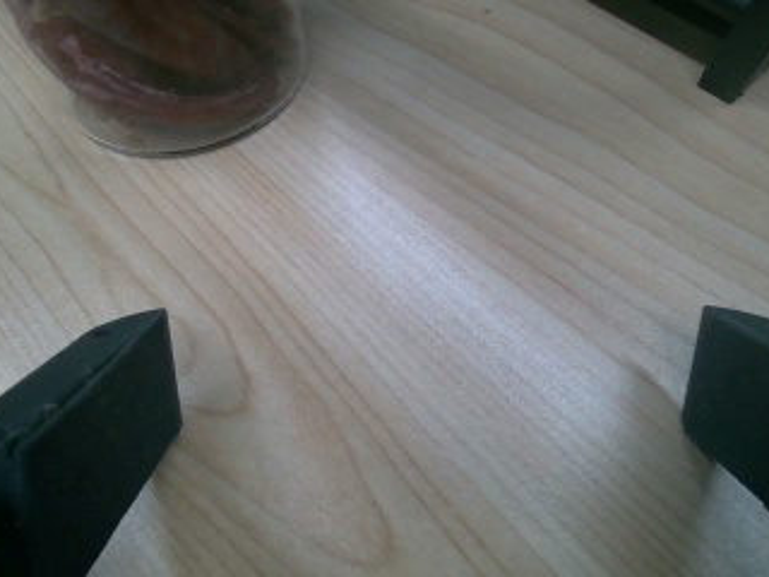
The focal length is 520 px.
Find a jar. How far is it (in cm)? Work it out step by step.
Location: (179, 70)
Endpoints: (58, 78), (301, 78)
Span in the image = 301 − 58 = 243 px
Actual span ≈ 5.4 cm
Depth = focal length × actual span ÷ span in the image = 520 × 5.4 ÷ 243 = 11.6 cm
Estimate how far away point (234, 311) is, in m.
0.106
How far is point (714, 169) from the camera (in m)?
0.122
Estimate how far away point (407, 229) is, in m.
0.114
